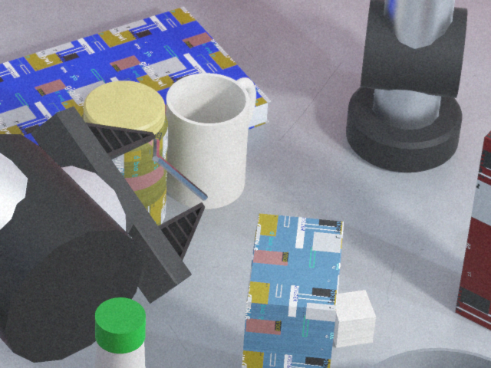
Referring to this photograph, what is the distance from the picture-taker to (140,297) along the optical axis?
160.5 centimetres

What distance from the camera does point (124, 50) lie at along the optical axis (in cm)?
180.7

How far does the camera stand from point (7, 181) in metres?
1.25

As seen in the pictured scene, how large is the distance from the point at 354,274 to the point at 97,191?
14.38 inches

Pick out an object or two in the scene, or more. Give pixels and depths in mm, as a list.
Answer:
- block (354, 320): 1555 mm

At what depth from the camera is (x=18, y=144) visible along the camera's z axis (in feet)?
4.28

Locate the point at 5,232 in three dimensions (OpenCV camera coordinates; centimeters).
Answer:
(-15.1, 3.1, 124.5)

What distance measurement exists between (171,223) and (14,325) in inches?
9.66

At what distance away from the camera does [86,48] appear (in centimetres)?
180.6

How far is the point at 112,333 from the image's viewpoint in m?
1.16

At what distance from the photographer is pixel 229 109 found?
1692mm

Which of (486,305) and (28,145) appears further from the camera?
(486,305)

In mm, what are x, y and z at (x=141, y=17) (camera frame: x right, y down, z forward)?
(-99, -159, 1886)

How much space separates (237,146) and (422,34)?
18.1 centimetres

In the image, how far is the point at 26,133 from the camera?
1713 millimetres

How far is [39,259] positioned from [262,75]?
636 mm

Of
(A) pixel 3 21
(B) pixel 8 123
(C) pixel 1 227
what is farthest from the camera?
(A) pixel 3 21
